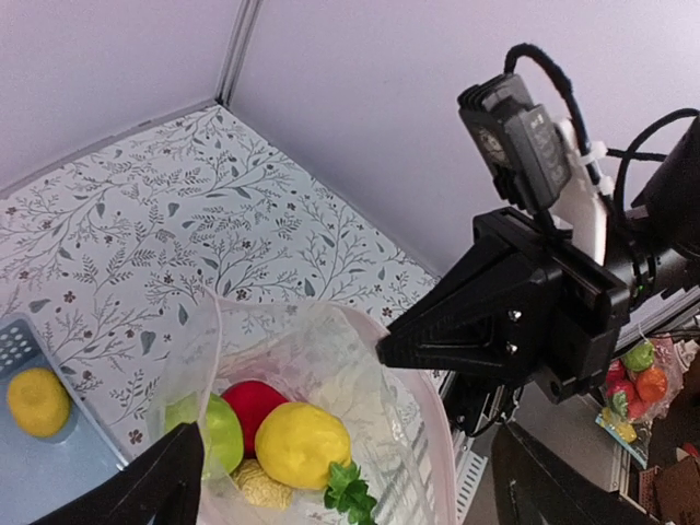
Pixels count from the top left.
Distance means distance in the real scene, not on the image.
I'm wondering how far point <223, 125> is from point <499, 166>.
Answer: ~698 mm
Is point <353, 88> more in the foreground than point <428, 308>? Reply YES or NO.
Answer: NO
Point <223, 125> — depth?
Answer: ~719 mm
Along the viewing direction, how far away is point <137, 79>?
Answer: ~553 mm
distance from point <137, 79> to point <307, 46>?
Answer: ~331 mm
